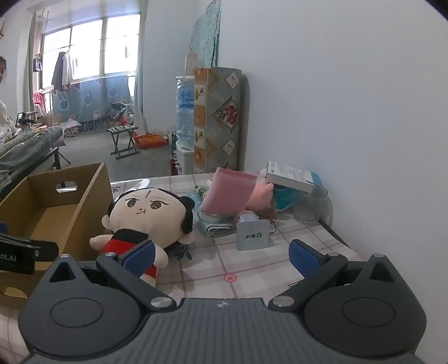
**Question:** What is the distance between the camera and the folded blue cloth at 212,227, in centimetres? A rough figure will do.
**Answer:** 39 cm

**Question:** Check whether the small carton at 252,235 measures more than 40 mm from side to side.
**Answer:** yes

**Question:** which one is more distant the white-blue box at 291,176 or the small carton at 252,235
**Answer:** the white-blue box

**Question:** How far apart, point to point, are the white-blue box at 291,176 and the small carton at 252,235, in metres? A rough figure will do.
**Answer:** 0.16 m

